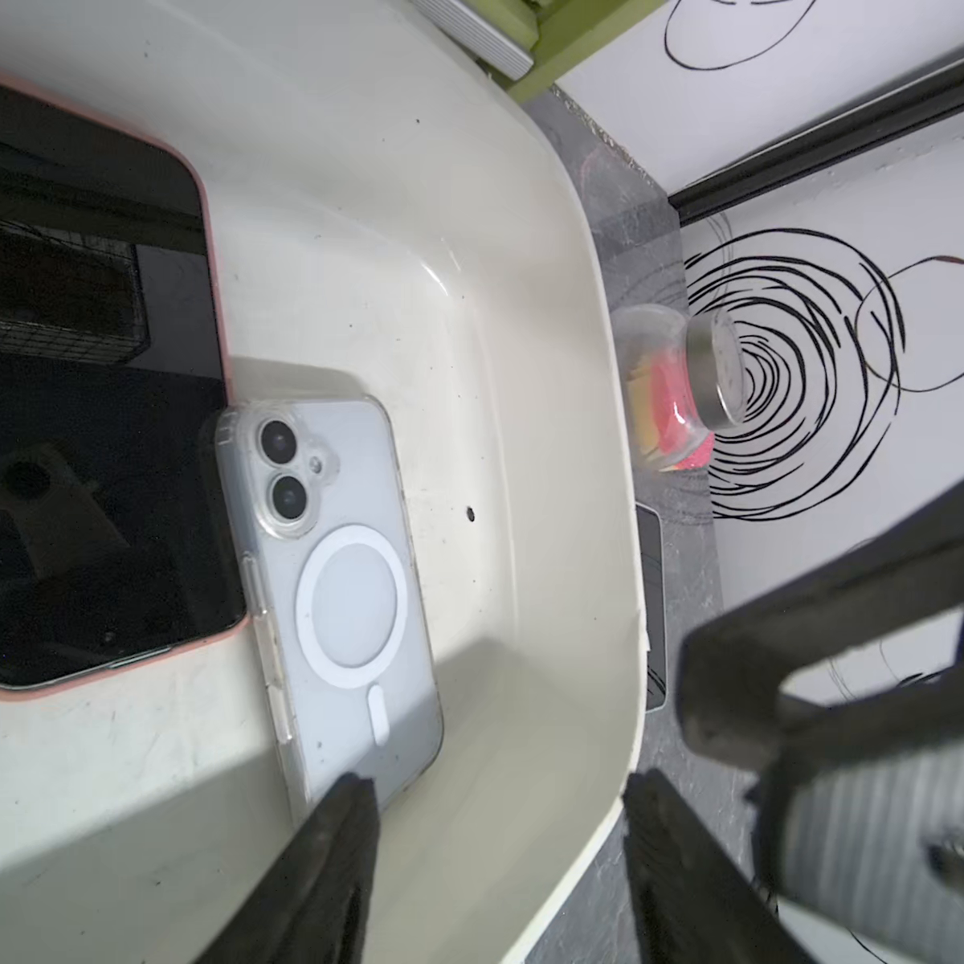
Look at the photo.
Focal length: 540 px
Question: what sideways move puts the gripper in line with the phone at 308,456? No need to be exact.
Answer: 0.07 metres left

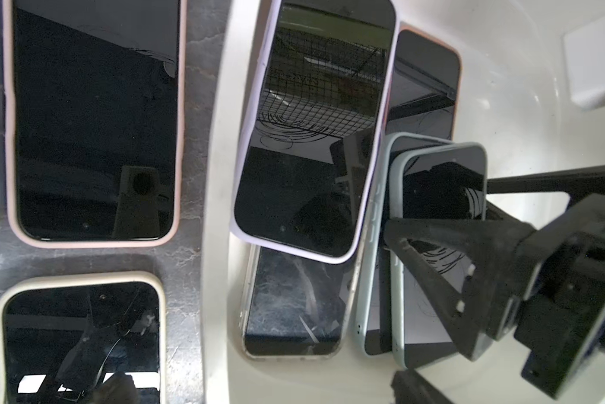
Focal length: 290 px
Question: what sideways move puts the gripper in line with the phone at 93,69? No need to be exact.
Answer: 0.08 metres left

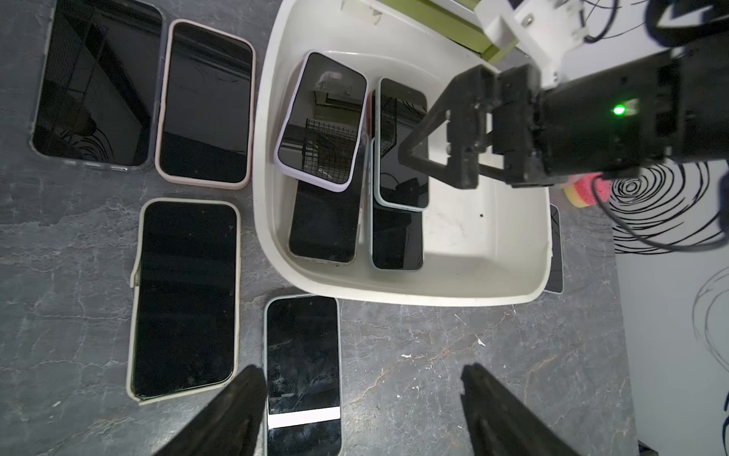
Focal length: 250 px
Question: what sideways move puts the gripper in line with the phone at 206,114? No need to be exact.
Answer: 0.15 metres left

